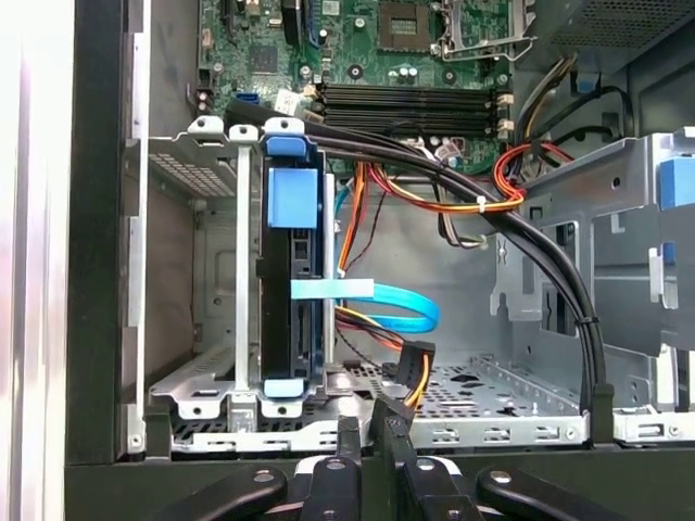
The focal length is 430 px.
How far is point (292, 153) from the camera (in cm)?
18.7
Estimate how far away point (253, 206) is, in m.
0.196
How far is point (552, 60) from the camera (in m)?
0.338
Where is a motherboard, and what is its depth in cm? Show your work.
Pixel: (373, 56)
Edges: (199, 86), (509, 86)
Apparent span = 509 - 199 = 310 px
Physical span ≈ 24.3 cm
Distance from the camera = focal length · physical span / apparent span = 430 · 24.3 / 310 = 33.7 cm
